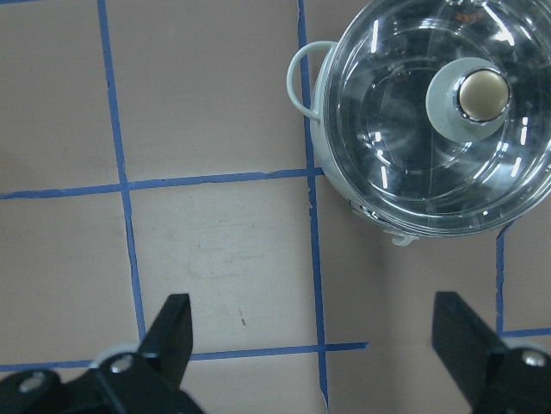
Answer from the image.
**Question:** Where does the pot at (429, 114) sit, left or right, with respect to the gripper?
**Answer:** Right

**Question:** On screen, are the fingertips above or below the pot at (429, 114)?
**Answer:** Below

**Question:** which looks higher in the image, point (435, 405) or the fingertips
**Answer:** The fingertips

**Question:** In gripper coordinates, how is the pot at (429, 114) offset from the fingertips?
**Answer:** Right: 10.6 cm; up: 7.6 cm; forward: 19.9 cm

